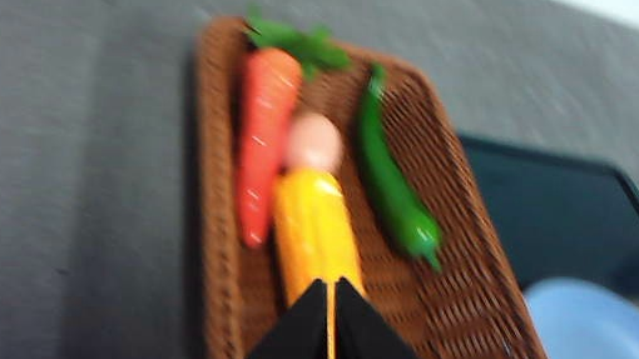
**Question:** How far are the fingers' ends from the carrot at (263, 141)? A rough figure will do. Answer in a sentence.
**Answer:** Right now, the carrot at (263, 141) is 255 millimeters from the gripper tips.

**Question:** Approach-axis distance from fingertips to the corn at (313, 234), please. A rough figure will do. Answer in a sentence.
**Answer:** Measured along the approach axis, the fingertips are short of the corn at (313, 234) by 185 millimeters.

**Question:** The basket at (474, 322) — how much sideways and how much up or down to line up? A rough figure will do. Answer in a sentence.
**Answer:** Lining the jaws up with the basket at (474, 322) requires a translation of 89 millimeters to the right and 154 millimeters down.

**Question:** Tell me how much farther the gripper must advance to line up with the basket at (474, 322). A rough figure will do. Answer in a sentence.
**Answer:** The forward distance from the fingertips along the tool axis to the basket at (474, 322) is 197 millimeters.

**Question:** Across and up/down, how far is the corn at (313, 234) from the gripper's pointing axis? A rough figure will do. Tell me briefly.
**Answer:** Go 11 millimeters to the left and 85 millimeters down.

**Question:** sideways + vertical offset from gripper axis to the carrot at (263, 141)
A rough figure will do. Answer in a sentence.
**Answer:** Move the gripper 45 millimeters to the left and 50 millimeters down.

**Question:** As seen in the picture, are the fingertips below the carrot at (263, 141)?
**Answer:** Yes.

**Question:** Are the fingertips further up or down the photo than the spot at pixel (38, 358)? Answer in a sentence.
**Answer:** The fingertips are further up in the photo.

